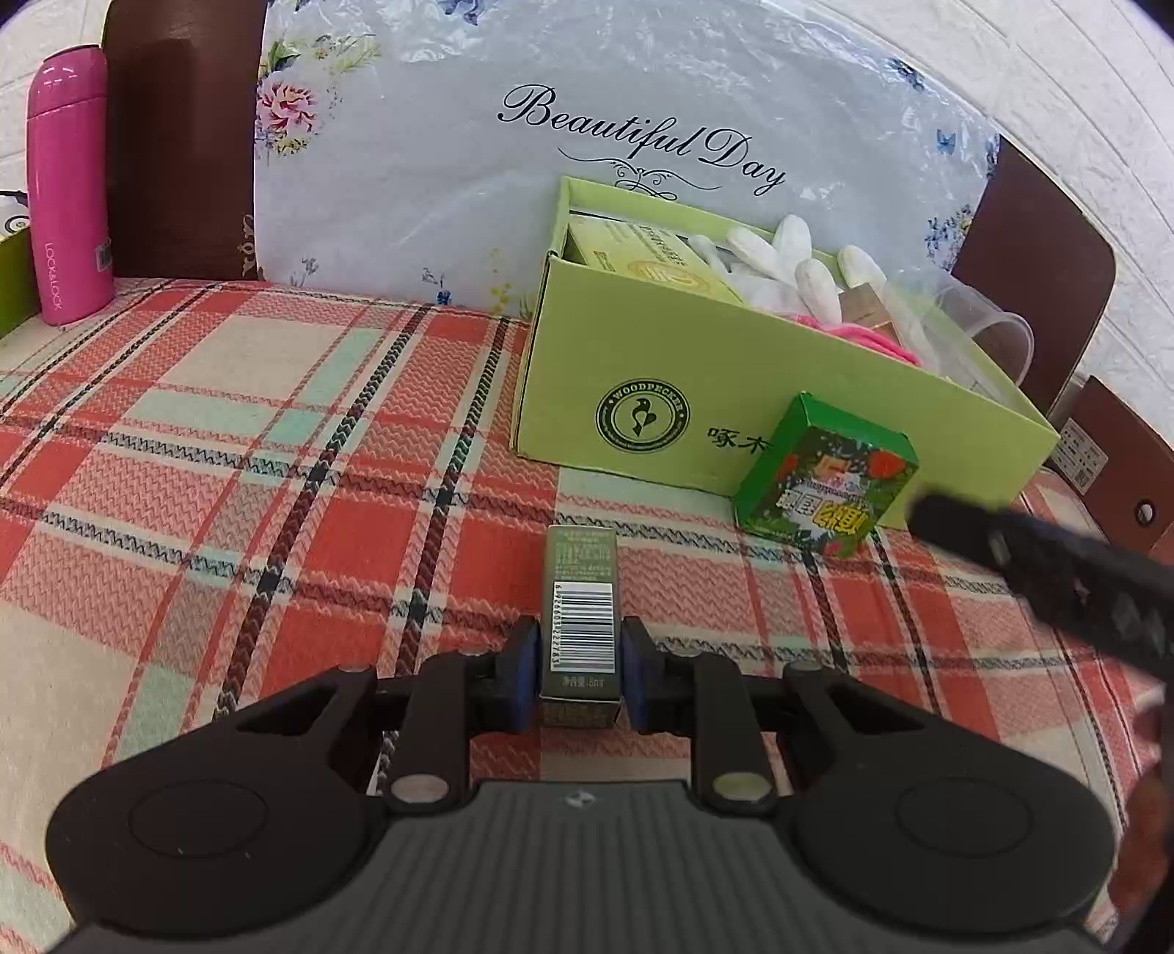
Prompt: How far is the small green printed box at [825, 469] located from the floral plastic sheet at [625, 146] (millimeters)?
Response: Just about 213 millimeters.

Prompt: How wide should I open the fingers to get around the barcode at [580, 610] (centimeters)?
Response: About 1.6 centimeters, judging by the image.

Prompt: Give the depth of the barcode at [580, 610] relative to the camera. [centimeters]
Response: Close to 14.0 centimeters.

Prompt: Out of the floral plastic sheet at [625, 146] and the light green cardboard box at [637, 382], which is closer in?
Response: The light green cardboard box is nearer.

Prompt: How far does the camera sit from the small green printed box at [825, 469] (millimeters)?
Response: About 198 millimeters.

